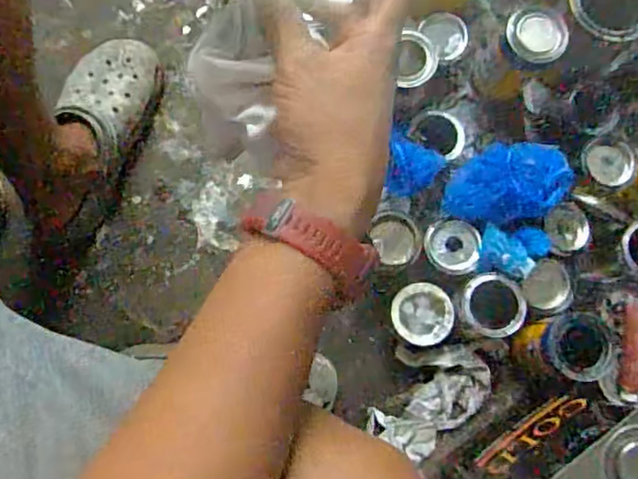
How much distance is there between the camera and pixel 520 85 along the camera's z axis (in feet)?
2.66

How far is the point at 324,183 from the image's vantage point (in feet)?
0.99

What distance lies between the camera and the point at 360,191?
1.002 feet

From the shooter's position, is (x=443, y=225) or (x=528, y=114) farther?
(x=528, y=114)

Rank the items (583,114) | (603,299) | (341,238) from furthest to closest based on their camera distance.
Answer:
(583,114)
(603,299)
(341,238)

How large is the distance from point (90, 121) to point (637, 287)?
68.9 cm

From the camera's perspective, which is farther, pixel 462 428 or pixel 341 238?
pixel 462 428

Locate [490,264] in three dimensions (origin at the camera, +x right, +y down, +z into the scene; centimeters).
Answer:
(20.2, 3.0, 69.2)

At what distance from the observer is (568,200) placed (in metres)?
0.73

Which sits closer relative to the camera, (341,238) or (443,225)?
(341,238)

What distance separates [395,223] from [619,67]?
1.287 feet

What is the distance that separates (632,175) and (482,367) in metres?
0.30

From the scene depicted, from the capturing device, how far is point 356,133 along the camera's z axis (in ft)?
1.01

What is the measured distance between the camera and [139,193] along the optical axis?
79.5cm

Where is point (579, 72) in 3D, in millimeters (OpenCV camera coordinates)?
(351, -224, 794)

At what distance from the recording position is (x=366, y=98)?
310 millimetres

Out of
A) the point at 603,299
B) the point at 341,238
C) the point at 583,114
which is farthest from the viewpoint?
the point at 583,114

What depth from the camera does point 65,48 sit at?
83.4 centimetres

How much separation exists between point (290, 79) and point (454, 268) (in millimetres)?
465

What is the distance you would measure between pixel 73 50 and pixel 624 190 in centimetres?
77.7

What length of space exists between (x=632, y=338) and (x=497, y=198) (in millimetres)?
225

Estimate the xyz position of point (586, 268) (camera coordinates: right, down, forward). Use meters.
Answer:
(0.331, 0.036, 0.731)

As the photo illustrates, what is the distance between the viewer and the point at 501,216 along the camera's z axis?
2.337 ft
